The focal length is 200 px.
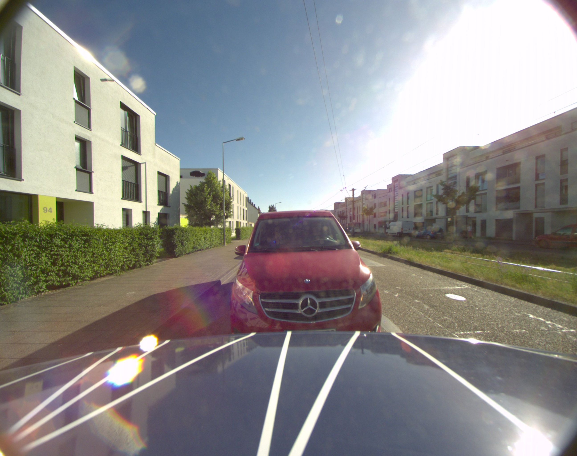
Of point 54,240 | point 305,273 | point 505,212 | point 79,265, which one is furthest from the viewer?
point 505,212

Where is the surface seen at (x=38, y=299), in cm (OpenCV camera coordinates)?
(-561, 154, 452)

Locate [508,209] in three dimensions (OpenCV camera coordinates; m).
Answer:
(25.23, -2.43, 23.35)

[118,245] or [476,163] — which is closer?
[118,245]

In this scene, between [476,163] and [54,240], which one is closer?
[54,240]

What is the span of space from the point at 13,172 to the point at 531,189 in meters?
37.1

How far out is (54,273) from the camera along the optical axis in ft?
14.9

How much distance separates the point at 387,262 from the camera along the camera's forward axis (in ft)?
28.8

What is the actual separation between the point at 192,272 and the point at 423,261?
28.7 feet

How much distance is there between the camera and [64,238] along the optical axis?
4.65 m

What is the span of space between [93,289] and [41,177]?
5.56m

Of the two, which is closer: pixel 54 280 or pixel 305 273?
pixel 305 273

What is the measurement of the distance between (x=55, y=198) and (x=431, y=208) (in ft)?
144

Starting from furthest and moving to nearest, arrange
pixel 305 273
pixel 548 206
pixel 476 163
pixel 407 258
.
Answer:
pixel 476 163
pixel 548 206
pixel 407 258
pixel 305 273

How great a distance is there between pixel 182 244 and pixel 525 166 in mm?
33382

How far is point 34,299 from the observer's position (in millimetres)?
4278

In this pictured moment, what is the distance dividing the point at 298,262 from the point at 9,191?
389 inches

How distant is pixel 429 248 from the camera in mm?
14184

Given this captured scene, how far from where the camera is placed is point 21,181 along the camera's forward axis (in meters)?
6.73

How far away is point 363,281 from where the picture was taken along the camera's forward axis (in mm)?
2520

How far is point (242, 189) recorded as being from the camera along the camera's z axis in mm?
39598

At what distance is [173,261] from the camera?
30.3 feet

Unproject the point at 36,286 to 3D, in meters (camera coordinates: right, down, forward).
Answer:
(-5.28, 1.18, 4.22)
